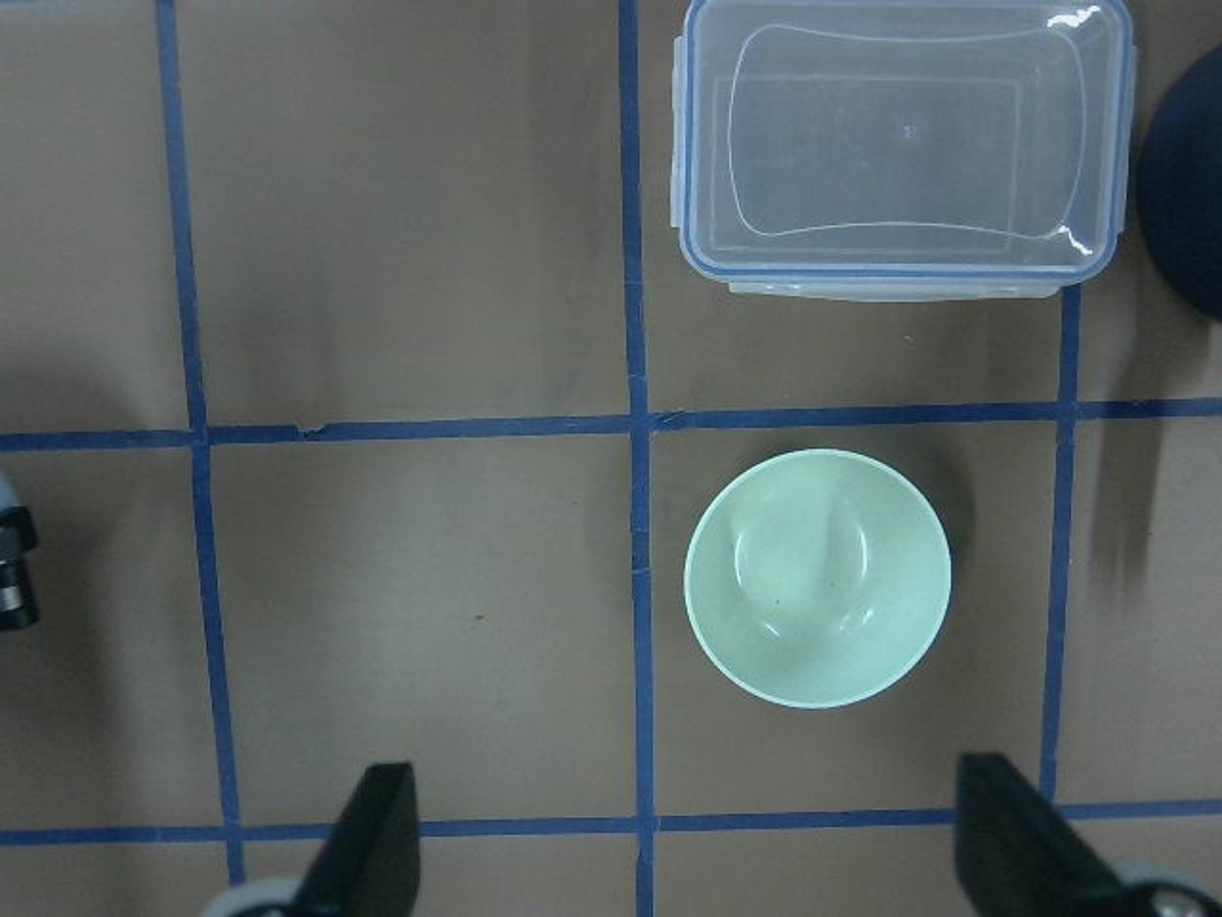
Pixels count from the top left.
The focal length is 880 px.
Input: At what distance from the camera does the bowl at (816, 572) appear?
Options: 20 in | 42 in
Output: 20 in
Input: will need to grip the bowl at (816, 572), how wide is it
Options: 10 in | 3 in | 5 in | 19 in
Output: 5 in
